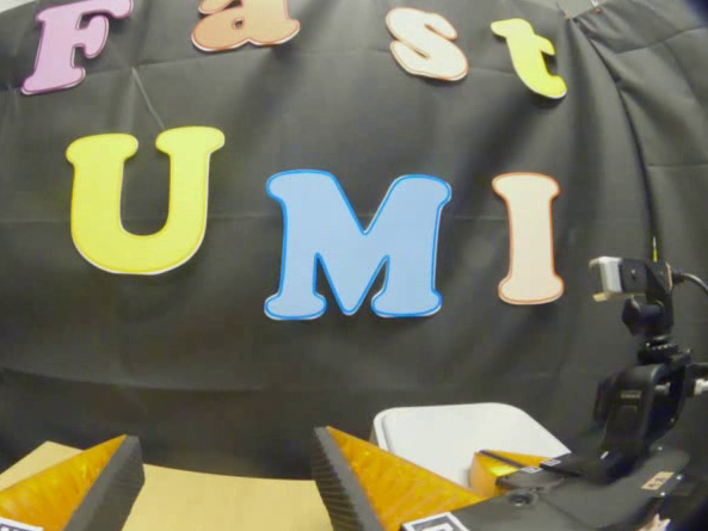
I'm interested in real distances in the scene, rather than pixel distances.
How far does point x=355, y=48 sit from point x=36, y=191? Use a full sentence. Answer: Measured in 3D, the distance from point x=36, y=191 to point x=355, y=48 is 81.1 centimetres.
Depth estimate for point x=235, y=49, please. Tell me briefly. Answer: The z-distance from the camera to point x=235, y=49 is 69.6 centimetres.
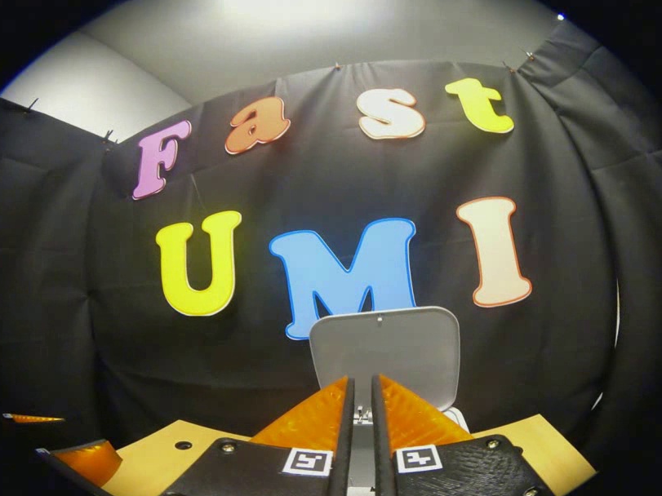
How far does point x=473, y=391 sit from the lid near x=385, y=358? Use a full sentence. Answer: Measured in 3D, the distance from the lid near x=385, y=358 to point x=473, y=391 is 41.0 centimetres.
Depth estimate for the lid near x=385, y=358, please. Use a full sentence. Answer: The z-distance from the camera to the lid near x=385, y=358 is 30.4 centimetres.
